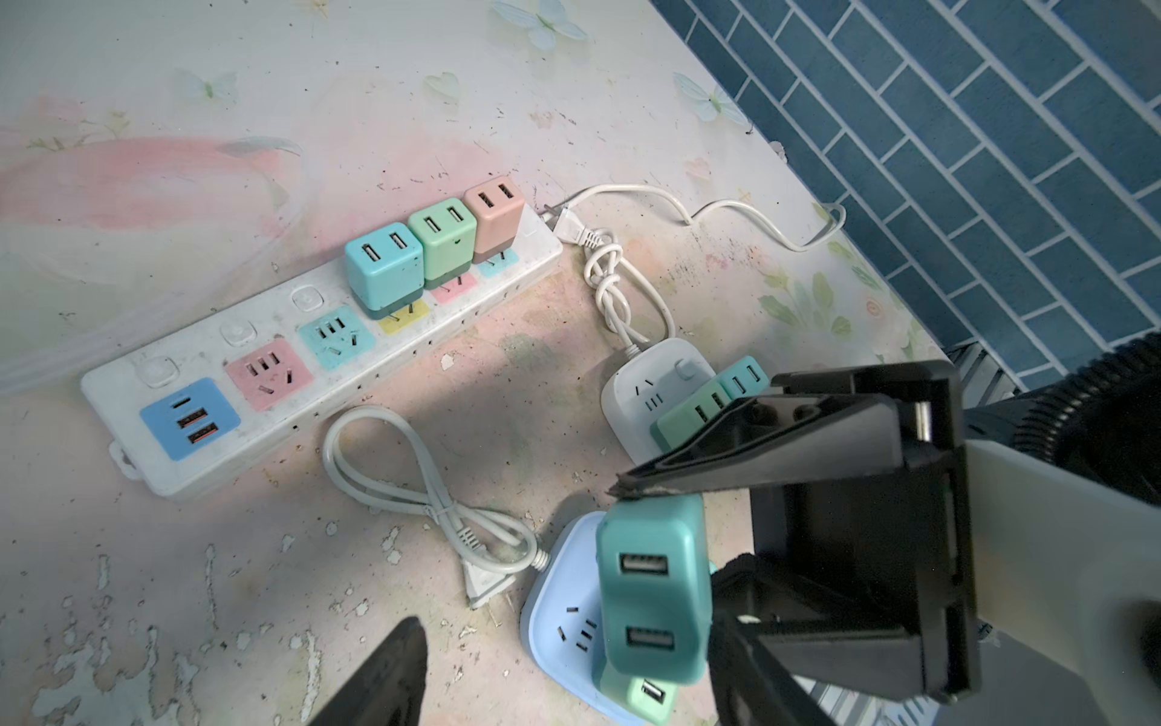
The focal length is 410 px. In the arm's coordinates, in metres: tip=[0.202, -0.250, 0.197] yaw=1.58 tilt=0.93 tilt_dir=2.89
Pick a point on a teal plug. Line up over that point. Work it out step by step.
Teal plug: pixel (654, 585)
Where the gripper would land: (474, 598)
Gap right in the picture ≈ 0.025 m
Gap up in the picture ≈ 0.007 m
Picture right, in the arm's axes = (cos(yaw), sin(yaw)) = (cos(1.58), sin(1.58)) = (-0.009, 1.000)
Picture up, in the arm's axes = (-sin(yaw), cos(yaw)) = (-1.000, -0.009)
Move = gap right × picture right + gap up × picture up = 0.025 × (-0.009, 1.000) + 0.007 × (-1.000, -0.009) = (-0.007, 0.025) m
New position = tip + move = (0.202, -0.250) + (-0.007, 0.025) = (0.195, -0.225) m
Distance to move = √((-0.007)² + 0.025²) = 0.026 m
Lined up already (within 0.02 m)? 0.026 ≥ 0.02, so no
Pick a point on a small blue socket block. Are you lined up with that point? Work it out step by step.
Small blue socket block: pixel (552, 602)
Where the gripper would land: (474, 598)
Gap right in the picture ≈ 0.045 m
Gap up in the picture ≈ -0.002 m
Picture right, in the arm's axes = (cos(yaw), sin(yaw)) = (cos(1.58), sin(1.58)) = (-0.009, 1.000)
Picture up, in the arm's axes = (-sin(yaw), cos(yaw)) = (-1.000, -0.009)
Move = gap right × picture right + gap up × picture up = 0.045 × (-0.009, 1.000) + (-0.002) × (-1.000, -0.009) = (0.002, 0.045) m
New position = tip + move = (0.202, -0.250) + (0.002, 0.045) = (0.204, -0.205) m
Distance to move = √(0.002² + 0.045²) = 0.045 m
Lined up (within 0.02 m)? 0.045 ≥ 0.02, so no
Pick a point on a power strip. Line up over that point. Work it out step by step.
Power strip: pixel (114, 402)
Where the gripper would land: (474, 598)
Gap right in the picture ≈ -0.196 m
Gap up in the picture ≈ 0.091 m
Picture right, in the arm's axes = (cos(yaw), sin(yaw)) = (cos(1.58), sin(1.58)) = (-0.009, 1.000)
Picture up, in the arm's axes = (-sin(yaw), cos(yaw)) = (-1.000, -0.009)
Move = gap right × picture right + gap up × picture up = -0.196 × (-0.009, 1.000) + 0.091 × (-1.000, -0.009) = (-0.089, -0.197) m
New position = tip + move = (0.202, -0.250) + (-0.089, -0.197) = (0.113, -0.447) m
Distance to move = √((-0.089)² + (-0.197)²) = 0.216 m
Lined up already (within 0.02 m)? 0.216 ≥ 0.02, so no
